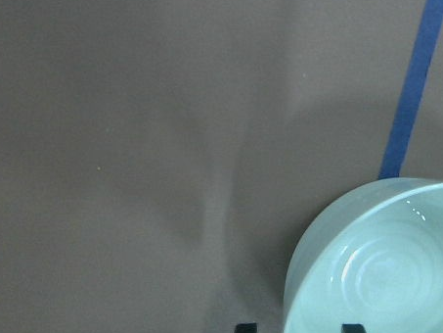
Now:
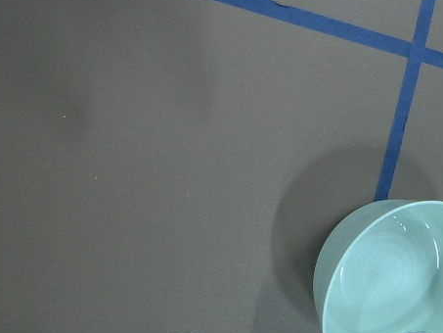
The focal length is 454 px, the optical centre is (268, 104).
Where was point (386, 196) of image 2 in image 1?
[397, 172]
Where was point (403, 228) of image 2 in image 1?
[421, 218]
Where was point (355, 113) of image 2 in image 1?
[351, 49]
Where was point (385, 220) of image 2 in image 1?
[395, 207]
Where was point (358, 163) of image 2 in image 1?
[355, 123]
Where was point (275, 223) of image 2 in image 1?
[231, 208]
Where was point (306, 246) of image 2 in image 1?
[278, 240]
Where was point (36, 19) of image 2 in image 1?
out of view
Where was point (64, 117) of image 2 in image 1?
out of view
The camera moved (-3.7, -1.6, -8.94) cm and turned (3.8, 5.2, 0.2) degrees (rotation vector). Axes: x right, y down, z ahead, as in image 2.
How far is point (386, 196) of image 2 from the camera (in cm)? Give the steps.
Same point in image 1: (397, 172)
Lens distortion: small
Corrected for the turn = (397, 172) rotated by (-3.8, -5.2, -0.2) degrees = (355, 201)
Disparity in x = 355 - 386 = -31 px
Pixels from centre = 355 - 268 = 87 px
Depth = (focal length * move right - pixels from centre * move ahead) / disparity = (454 * (-3.7) - 87 * (-8.94)) / (-31) = (-1679.8 - (-777.78)) / (-31) = -902.02 / (-31) = 29.1 cm
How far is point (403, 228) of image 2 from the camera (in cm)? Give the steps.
Same point in image 1: (421, 218)
Lens distortion: small
Corrected for the turn = (421, 218) rotated by (-3.8, -5.2, -0.2) degrees = (379, 247)
Disparity in x = 379 - 403 = -24 px
Pixels from centre = 379 - 268 = 111 px
Depth = (focal length * move right - pixels from centre * move ahead) / disparity = (454 * (-3.7) - 111 * (-8.94)) / (-24) = (-1679.8 - (-992.34)) / (-24) = -687.46 / (-24) = 28.6 cm
